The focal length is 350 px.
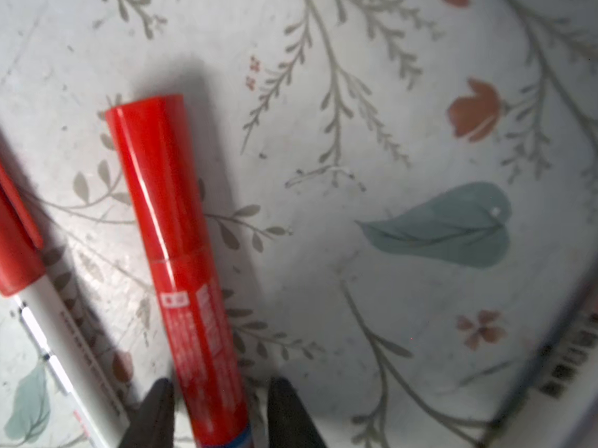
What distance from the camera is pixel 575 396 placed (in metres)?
0.099

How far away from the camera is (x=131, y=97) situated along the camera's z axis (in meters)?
0.074

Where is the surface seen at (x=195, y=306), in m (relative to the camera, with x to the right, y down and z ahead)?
(-0.023, 0.017, 0.076)

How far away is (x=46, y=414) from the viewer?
0.093 m

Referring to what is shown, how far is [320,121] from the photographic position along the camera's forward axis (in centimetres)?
8.2

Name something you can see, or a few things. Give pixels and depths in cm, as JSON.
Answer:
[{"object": "glossy red plastic cap", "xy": [152, 174], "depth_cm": 6.7}, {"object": "floral-printed desk", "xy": [446, 28], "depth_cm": 8.0}, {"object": "fat red marker barrel", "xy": [206, 337], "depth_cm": 7.8}, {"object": "slim white pen", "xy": [59, 369], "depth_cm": 7.8}]

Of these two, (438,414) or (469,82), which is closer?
(469,82)

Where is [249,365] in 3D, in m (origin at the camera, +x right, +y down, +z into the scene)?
(-0.014, 0.035, 0.096)

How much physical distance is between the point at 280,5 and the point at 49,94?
5.6 centimetres

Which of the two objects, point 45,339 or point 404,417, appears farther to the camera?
point 404,417

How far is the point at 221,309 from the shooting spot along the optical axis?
0.081 meters

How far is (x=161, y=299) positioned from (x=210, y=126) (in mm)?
39

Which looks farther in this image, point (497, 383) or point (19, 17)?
point (497, 383)

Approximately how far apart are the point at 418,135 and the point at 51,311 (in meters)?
0.095

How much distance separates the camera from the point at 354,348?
98mm

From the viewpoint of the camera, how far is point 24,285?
0.237 feet

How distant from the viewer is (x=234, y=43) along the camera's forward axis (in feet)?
0.244

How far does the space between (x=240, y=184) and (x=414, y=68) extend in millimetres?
45
